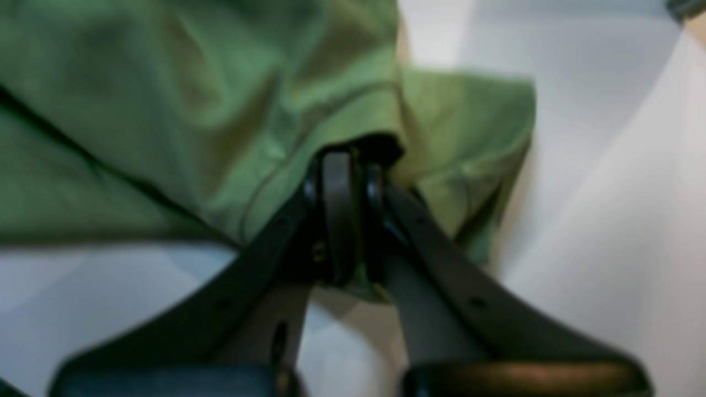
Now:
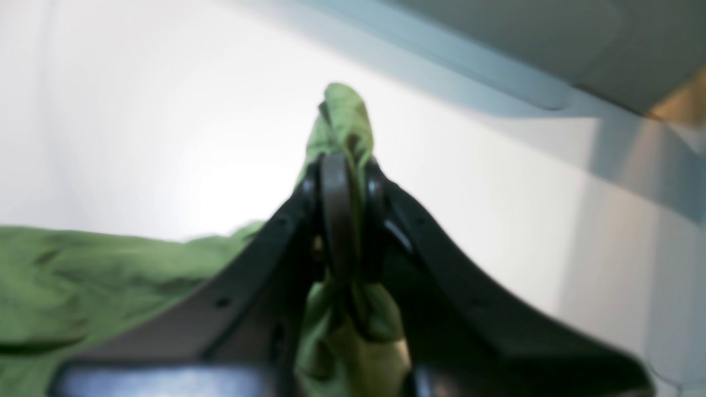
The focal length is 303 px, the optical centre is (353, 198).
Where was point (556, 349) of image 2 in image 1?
on the gripper
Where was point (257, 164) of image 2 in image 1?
out of view
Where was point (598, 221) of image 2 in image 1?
out of view
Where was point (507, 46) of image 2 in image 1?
out of view
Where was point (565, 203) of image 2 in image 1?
out of view
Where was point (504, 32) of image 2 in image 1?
out of view
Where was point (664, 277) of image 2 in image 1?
out of view
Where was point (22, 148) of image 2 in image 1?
out of view
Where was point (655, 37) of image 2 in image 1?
out of view
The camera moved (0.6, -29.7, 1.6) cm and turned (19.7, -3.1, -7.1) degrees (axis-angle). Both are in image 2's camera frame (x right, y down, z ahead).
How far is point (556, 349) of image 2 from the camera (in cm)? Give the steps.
Same point in image 1: it moves with the camera, so can't triangulate
Depth ≈ 4.6 cm
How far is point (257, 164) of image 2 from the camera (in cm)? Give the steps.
Same point in image 1: out of view, so can't triangulate
Depth ≈ 29.5 cm
